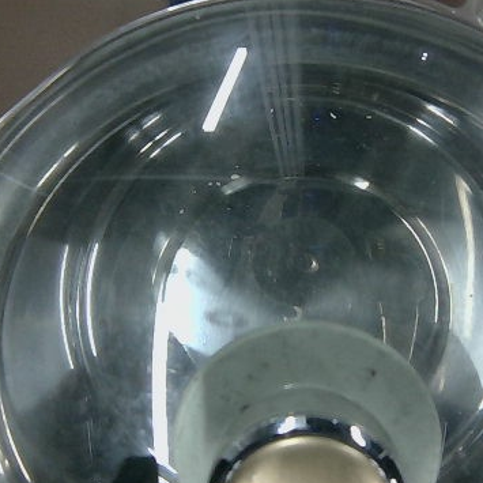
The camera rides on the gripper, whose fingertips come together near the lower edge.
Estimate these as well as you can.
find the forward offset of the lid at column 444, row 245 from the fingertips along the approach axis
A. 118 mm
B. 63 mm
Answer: A.
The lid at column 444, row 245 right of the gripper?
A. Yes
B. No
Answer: A.
